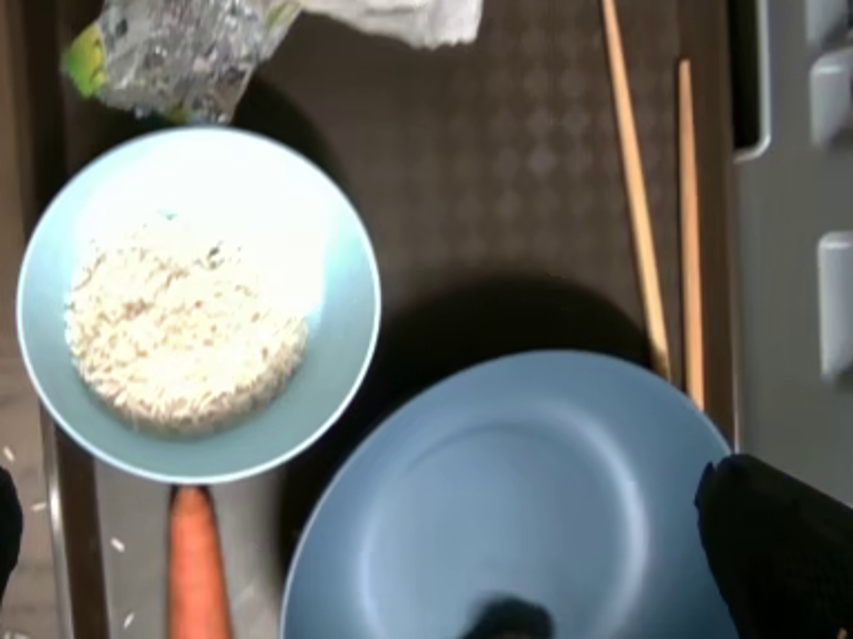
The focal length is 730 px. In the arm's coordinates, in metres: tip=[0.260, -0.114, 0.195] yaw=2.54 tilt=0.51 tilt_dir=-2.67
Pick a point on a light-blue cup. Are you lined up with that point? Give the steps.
Light-blue cup: at (219, 177)
Where the gripper would land: (233, 321)
Gap right in the image ≈ -0.007 m
Gap up in the image ≈ 0.054 m
Image right, in the arm's axes = (cos(yaw), sin(yaw)) = (cos(2.54), sin(2.54)) = (-0.824, 0.566)
Image up, in the arm's axes = (-sin(yaw), cos(yaw)) = (-0.566, -0.824)
Move = gap right · image right + gap up · image up = -0.007 · (-0.824, 0.566) + 0.054 · (-0.566, -0.824) = (-0.025, -0.048) m
Goal = tip + move = (0.260, -0.114) + (-0.025, -0.048) = (0.235, -0.162) m
Distance to move = √((-0.025)² + (-0.048)²) = 0.054 m
Lined up (within 0.02 m)? 0.054 ≥ 0.02, so no
